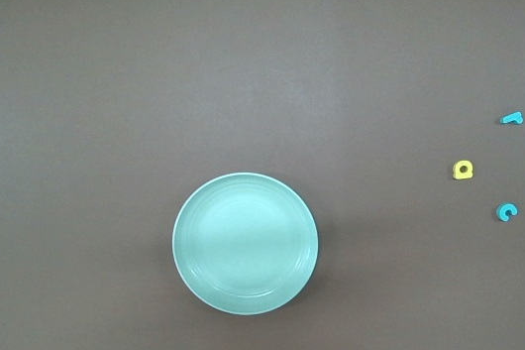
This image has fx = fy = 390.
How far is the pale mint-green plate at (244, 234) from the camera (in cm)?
53.7
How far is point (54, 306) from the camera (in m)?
0.56
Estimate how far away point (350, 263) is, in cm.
55.2
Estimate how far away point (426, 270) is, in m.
0.55
